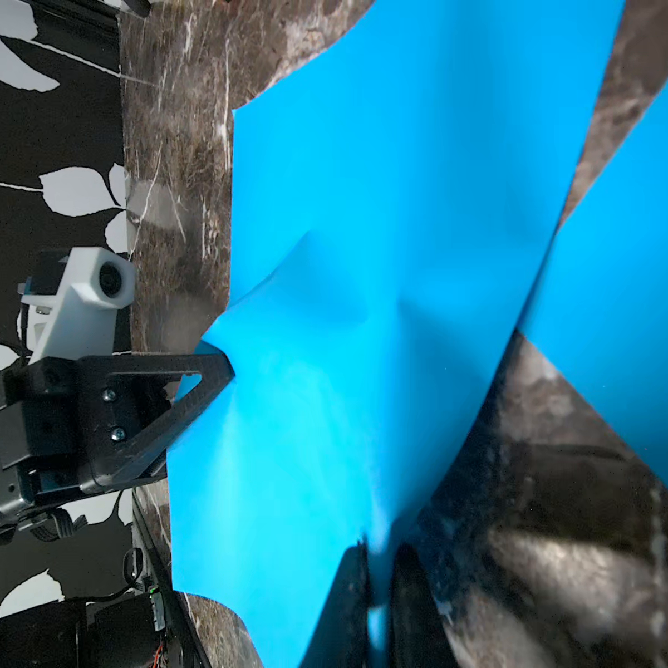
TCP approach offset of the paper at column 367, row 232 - 5 centimetres.
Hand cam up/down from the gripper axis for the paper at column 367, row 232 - Up.
